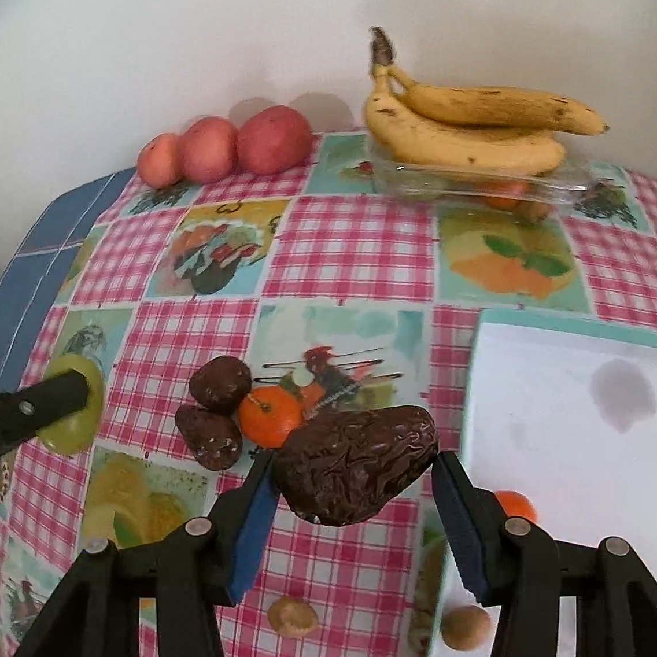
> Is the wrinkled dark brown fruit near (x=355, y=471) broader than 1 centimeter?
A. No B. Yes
B.
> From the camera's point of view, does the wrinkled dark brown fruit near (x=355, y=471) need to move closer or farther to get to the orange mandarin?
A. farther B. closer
A.
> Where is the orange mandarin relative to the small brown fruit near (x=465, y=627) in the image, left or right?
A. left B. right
A.
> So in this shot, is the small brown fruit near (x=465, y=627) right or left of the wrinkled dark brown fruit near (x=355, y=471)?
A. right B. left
A.
